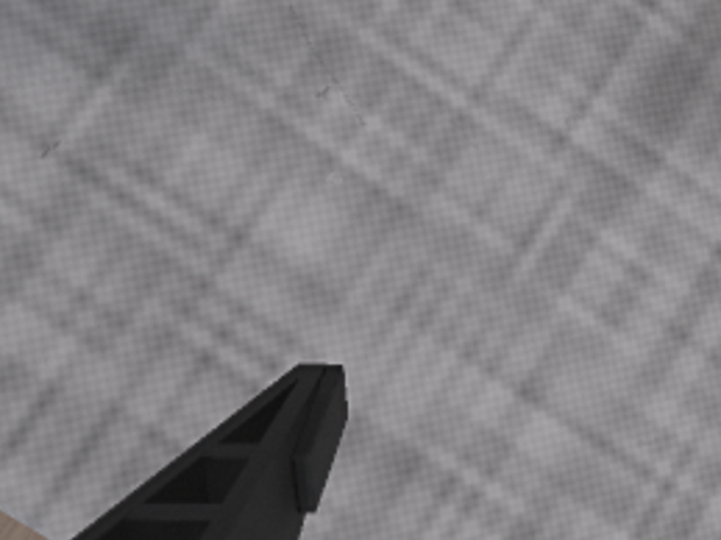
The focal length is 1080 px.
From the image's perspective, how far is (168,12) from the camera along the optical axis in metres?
0.174

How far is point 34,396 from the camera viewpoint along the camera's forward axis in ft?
0.566

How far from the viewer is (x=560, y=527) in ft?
0.577

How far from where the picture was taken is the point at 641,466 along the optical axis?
177 millimetres

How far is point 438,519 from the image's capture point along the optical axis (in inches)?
6.89

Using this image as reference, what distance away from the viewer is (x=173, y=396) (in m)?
0.173

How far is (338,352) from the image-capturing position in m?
0.175

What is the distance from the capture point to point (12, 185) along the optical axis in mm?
173
